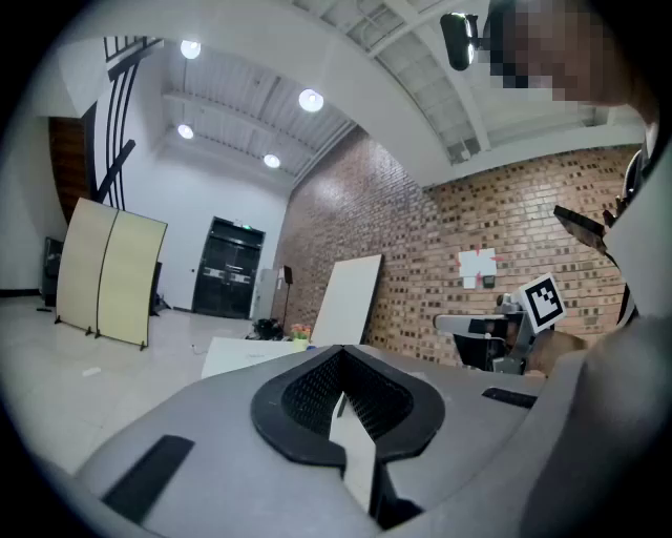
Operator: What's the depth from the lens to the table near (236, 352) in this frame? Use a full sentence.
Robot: From the viewpoint of this photo, the table near (236, 352) is 82 cm away.
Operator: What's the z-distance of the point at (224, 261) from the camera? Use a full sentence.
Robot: From the lens, the point at (224, 261) is about 471 cm away.
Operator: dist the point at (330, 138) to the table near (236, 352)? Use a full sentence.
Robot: The distance of the point at (330, 138) from the table near (236, 352) is about 575 cm.
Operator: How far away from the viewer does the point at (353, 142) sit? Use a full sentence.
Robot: The camera depth at the point at (353, 142) is 313 cm.
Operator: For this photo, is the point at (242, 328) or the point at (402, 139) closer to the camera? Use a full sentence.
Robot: When the point at (242, 328) and the point at (402, 139) are compared by distance to the camera, the closer is the point at (402, 139).
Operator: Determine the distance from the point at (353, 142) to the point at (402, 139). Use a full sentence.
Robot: The real-world distance between the point at (353, 142) and the point at (402, 139) is approximately 278 cm.
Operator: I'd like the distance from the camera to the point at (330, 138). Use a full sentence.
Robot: Seen from the camera, the point at (330, 138) lies at a depth of 421 cm.
